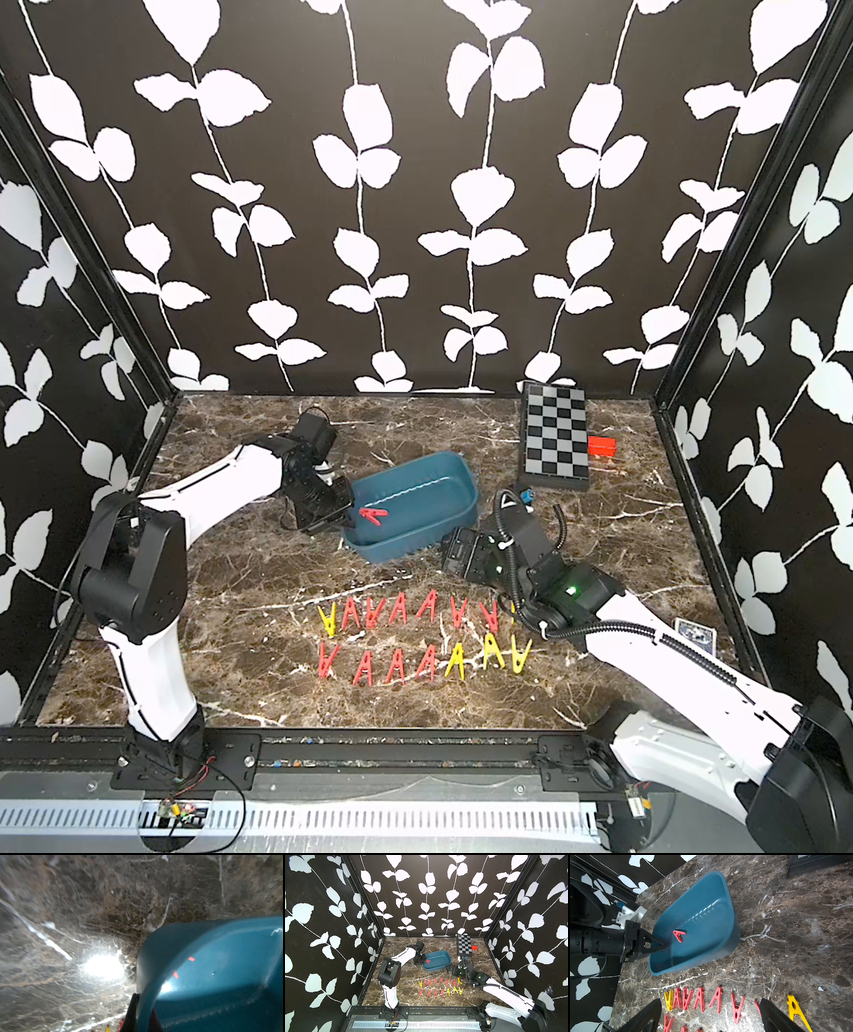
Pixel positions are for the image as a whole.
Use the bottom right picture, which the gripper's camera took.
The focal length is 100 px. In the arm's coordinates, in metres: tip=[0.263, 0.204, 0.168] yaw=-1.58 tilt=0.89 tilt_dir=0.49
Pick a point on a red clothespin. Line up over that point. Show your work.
Red clothespin: at (679, 935)
Where the gripper would land: (746, 988)
Error right in the picture ≈ -0.182 m
Error up in the picture ≈ 0.139 m
Picture right, in the arm's axes = (cos(yaw), sin(yaw)) = (cos(-1.58), sin(-1.58)) = (-0.009, -1.000)
Picture up, in the arm's axes = (-sin(yaw), cos(yaw)) = (1.000, -0.009)
Move = error right × picture right + error up × picture up = -0.182 × (-0.009, -1.000) + 0.139 × (1.000, -0.009) = (0.141, 0.181) m
New position = tip + move = (0.263, 0.204) + (0.141, 0.181) = (0.404, 0.385) m
Distance to move = √(0.141² + 0.181²) = 0.229 m
Lined up before the move (within 0.02 m)? 0.229 ≥ 0.02, so no
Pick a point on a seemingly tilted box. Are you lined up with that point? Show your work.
Seemingly tilted box: at (707, 901)
Where the gripper would land: (746, 988)
Error right in the picture ≈ -0.062 m
Error up in the picture ≈ 0.196 m
Picture right, in the arm's axes = (cos(yaw), sin(yaw)) = (cos(-1.58), sin(-1.58)) = (-0.009, -1.000)
Picture up, in the arm's axes = (-sin(yaw), cos(yaw)) = (1.000, -0.009)
Move = error right × picture right + error up × picture up = -0.062 × (-0.009, -1.000) + 0.196 × (1.000, -0.009) = (0.197, 0.060) m
New position = tip + move = (0.263, 0.204) + (0.197, 0.060) = (0.460, 0.264) m
Distance to move = √(0.197² + 0.060²) = 0.206 m
Lined up (within 0.02 m)? 0.206 ≥ 0.02, so no
